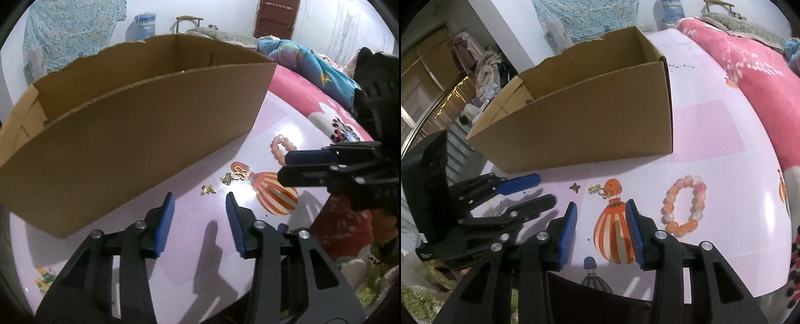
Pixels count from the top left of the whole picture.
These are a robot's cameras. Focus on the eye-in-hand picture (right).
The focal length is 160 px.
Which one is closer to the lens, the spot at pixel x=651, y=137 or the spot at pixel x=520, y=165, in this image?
the spot at pixel x=651, y=137

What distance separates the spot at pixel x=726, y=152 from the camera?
approximately 0.135m

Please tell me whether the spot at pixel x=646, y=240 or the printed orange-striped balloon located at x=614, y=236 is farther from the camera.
the printed orange-striped balloon located at x=614, y=236

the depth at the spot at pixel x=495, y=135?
approximately 0.174m

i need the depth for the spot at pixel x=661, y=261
approximately 0.059m

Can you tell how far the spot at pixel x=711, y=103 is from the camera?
approximately 0.178m

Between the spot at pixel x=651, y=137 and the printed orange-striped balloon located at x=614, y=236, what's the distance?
approximately 0.106m

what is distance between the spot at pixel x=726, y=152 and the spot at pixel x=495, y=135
approximately 0.279m

